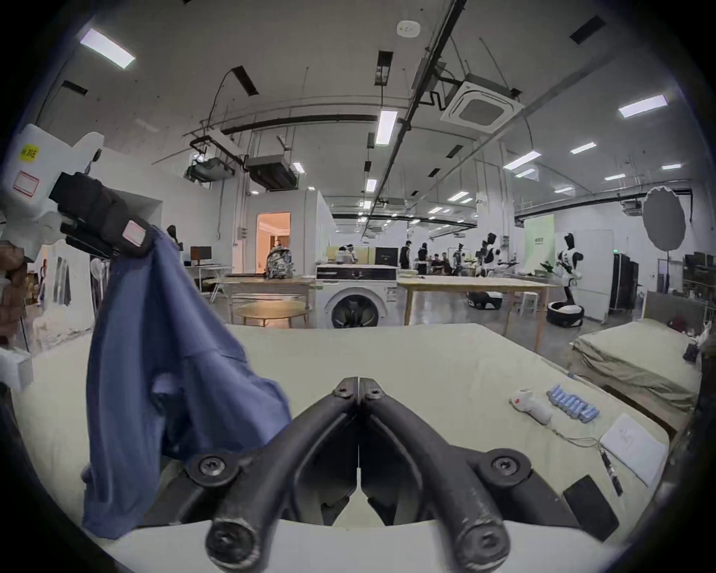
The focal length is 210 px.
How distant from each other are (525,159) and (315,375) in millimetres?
5718

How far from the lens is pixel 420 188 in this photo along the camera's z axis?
8.685m

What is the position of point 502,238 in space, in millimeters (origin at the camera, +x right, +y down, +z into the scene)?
(4512, -1486, 5536)

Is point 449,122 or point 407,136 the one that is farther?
point 407,136

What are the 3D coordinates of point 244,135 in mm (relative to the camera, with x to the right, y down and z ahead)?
(-3416, -4549, 4712)

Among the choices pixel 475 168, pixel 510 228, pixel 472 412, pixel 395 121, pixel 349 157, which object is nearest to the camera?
pixel 472 412

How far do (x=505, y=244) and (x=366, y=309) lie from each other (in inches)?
243.66

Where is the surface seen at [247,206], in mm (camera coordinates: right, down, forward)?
(-3582, -2613, 5988)

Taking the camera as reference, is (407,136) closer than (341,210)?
Yes

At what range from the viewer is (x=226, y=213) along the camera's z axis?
208.90 inches

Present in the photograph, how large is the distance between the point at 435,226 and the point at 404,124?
5.321 m

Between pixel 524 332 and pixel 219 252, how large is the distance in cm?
733.8

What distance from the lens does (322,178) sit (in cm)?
858.7

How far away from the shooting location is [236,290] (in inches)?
62.88

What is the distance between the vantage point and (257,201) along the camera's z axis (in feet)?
19.882

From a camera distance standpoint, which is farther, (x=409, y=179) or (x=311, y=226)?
(x=409, y=179)

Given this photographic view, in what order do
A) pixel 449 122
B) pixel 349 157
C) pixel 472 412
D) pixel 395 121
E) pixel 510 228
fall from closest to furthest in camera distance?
pixel 472 412, pixel 395 121, pixel 449 122, pixel 510 228, pixel 349 157

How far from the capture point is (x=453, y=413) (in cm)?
39.0

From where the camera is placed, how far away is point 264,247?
22.138ft

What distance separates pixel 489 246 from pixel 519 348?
3.844 metres

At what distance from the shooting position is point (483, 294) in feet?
12.371

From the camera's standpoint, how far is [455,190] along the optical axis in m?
7.754

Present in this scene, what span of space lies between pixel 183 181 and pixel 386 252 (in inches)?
285.73
